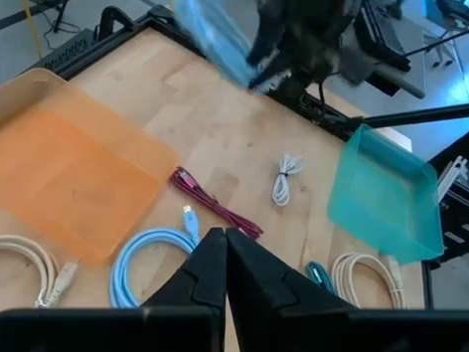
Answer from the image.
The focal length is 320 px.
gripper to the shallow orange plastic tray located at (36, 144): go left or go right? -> That's left.
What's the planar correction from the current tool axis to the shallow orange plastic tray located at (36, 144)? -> It's 24.0 centimetres to the left and 5.3 centimetres down in the gripper's frame.
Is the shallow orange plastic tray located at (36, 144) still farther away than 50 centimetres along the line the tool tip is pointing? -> no
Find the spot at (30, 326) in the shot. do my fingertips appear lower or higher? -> The fingertips are higher in the shot.
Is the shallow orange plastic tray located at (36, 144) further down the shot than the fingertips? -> No.
